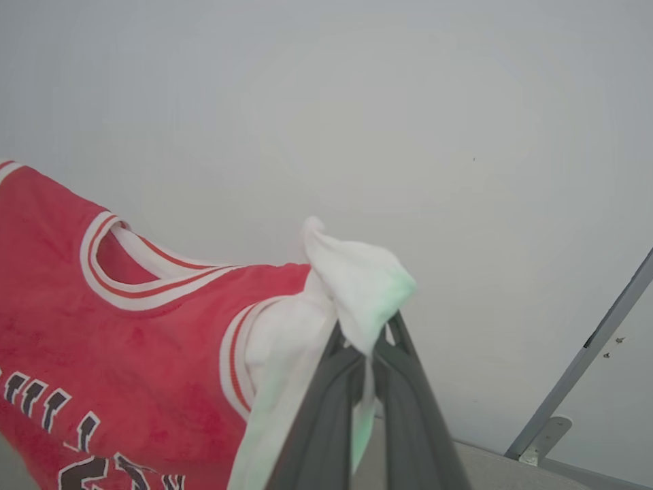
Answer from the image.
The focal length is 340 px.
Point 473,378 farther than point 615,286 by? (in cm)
14.3 centimetres.
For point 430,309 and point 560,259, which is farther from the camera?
Point 430,309.
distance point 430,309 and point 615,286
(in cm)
Somewhere around 25.1 centimetres.
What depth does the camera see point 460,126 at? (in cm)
Its depth is about 37.7 centimetres.
